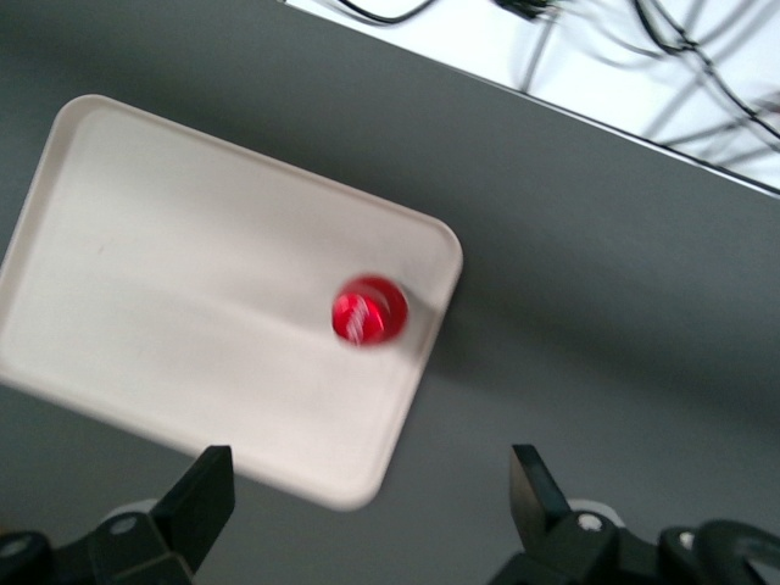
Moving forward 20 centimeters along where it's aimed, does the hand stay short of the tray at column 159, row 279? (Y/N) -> Y
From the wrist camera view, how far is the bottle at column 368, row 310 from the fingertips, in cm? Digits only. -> 17.6
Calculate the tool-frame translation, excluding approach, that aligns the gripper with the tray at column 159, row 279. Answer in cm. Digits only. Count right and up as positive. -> (-20.6, 3.1)
